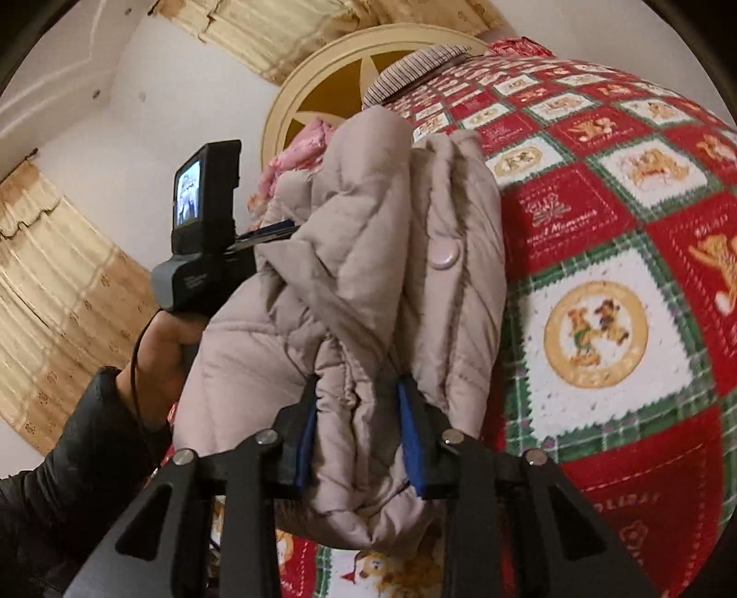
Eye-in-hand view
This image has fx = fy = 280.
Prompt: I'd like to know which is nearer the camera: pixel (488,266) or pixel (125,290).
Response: Pixel (488,266)

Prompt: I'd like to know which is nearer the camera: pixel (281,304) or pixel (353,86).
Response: Pixel (281,304)

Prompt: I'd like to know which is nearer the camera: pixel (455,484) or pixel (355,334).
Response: Pixel (455,484)

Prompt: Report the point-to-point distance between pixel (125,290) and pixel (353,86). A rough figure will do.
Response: 1.83m

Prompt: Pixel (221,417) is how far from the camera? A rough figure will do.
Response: 0.09m

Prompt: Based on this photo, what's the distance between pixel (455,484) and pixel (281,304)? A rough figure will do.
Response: 0.09m

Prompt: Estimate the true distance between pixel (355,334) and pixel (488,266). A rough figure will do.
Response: 0.06m

